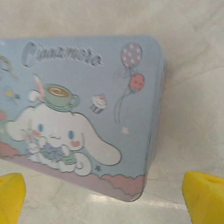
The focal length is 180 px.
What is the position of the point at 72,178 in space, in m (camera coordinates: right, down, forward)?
(-0.036, 0.060, 0.165)

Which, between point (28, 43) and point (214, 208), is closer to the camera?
point (214, 208)

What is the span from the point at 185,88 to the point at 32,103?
0.154m

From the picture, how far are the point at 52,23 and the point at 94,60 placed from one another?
5.65 inches

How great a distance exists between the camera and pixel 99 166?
0.503 feet

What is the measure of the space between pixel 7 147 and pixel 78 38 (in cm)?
13.7

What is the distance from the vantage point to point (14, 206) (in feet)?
0.268

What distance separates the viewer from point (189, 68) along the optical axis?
19.0cm

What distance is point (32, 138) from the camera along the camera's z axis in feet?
0.580

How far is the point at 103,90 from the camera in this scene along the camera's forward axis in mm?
144

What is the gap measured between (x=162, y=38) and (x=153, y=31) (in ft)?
0.038

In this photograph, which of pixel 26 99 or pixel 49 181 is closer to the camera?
pixel 26 99

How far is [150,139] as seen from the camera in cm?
13.7

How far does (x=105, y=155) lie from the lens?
0.150 m

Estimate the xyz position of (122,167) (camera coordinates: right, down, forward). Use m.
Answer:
(0.008, 0.044, 0.146)

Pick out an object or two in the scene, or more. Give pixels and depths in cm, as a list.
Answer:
- printed lid (79,105): 15.3 cm

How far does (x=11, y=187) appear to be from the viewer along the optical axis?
0.078m

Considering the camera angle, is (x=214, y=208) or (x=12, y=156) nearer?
(x=214, y=208)
